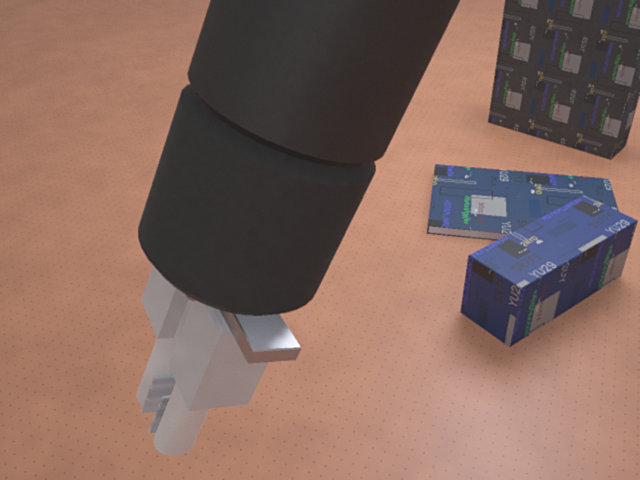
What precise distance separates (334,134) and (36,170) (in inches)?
33.79

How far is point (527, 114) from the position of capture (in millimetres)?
1004

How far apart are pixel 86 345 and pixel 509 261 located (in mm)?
411

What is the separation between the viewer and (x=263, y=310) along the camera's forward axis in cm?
21.7

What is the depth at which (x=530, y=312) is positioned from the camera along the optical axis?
25.22 inches

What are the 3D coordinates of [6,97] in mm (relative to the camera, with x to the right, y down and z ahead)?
(-531, -241, 1155)

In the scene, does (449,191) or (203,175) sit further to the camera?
(449,191)

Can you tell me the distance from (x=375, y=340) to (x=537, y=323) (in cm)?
15.8

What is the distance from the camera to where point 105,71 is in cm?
124.8

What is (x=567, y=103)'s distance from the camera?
95.6 cm

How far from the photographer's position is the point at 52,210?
2.817 ft

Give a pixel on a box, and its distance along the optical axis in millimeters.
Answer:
(545, 268), 630 millimeters

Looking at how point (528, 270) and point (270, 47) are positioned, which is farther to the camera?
point (528, 270)

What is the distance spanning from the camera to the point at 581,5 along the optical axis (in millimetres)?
884

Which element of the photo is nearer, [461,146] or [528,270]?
[528,270]

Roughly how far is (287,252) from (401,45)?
0.07m

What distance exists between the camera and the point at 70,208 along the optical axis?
0.86 meters

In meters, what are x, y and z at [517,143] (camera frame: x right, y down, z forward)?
(0.288, -0.141, 0.996)
